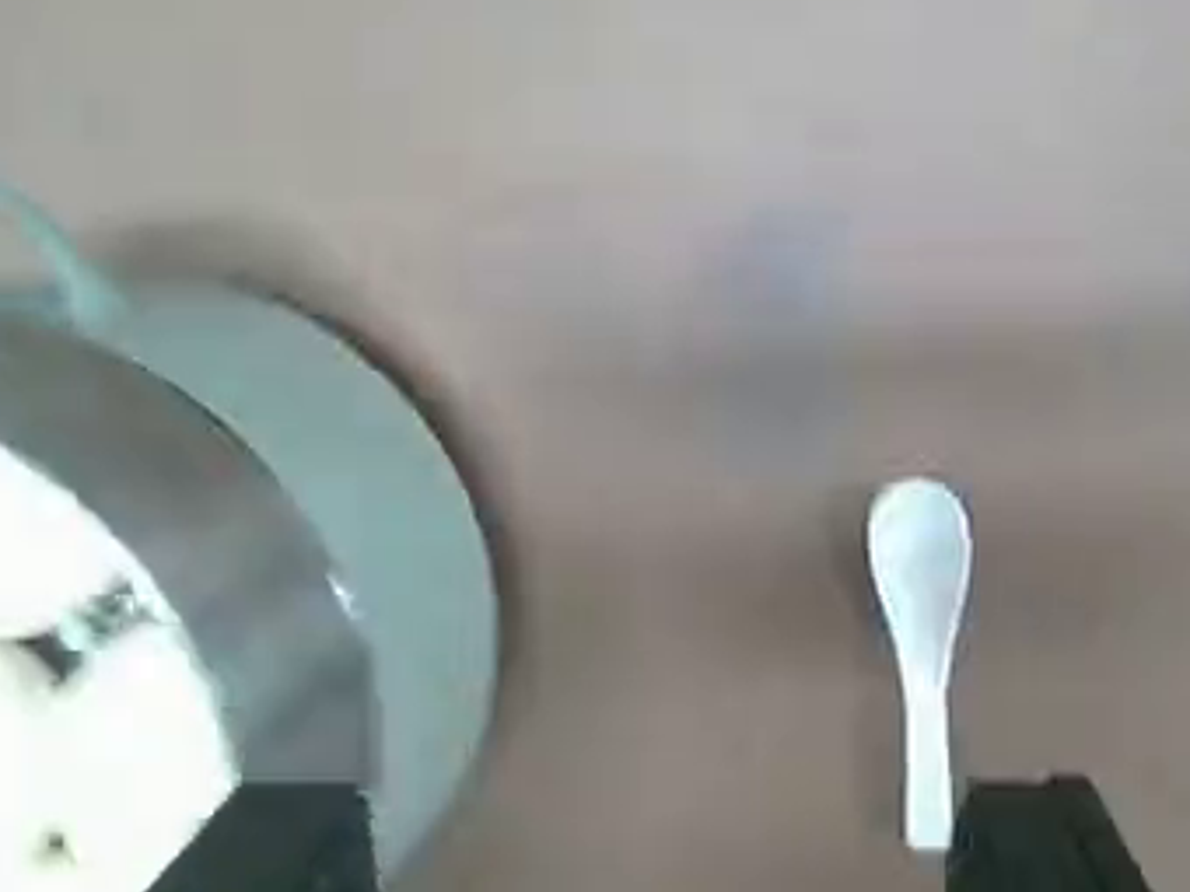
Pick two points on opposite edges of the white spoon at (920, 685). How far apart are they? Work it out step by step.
Actual span ≈ 14.0 cm
Edges: (920, 480), (920, 848)
Span in the image = 848 - 480 = 368 px
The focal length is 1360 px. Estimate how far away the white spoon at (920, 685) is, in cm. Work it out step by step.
Depth = focal length · actual span / span in the image = 1360 · 14.0 / 368 = 51.7 cm
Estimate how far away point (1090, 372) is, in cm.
48.2
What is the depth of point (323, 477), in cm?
39.3
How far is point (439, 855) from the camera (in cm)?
52.9
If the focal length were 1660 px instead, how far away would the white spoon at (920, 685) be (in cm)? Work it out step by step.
Depth = focal length · actual span / span in the image = 1660 · 14.0 / 368 = 63.2 cm
